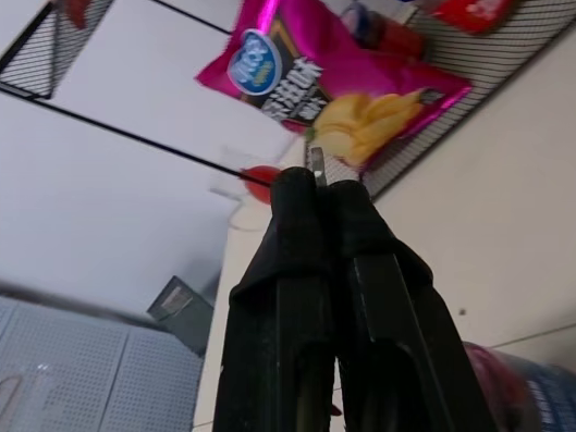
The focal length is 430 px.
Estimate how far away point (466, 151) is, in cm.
32.5
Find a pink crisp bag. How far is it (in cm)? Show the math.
Position in the image: (293, 62)
Opposite edges: (239, 15), (407, 134)
Span in the image = sqrt((407 - 239)^2 + (134 - 15)^2) = 206 px
Real span: about 17.7 cm
Depth = focal length * real span / span in the image = 430 * 17.7 / 206 = 36.9 cm
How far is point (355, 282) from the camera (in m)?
0.063
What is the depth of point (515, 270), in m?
0.251
